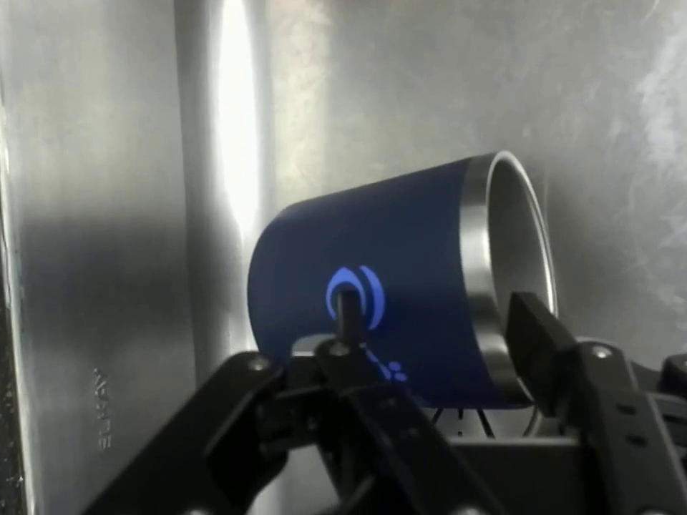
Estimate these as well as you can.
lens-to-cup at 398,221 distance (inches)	6.4
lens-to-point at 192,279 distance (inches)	11.7
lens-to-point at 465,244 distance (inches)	5.8
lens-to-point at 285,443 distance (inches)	4.7
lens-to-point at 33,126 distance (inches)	9.0
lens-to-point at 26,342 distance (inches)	9.1
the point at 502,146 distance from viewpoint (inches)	8.0
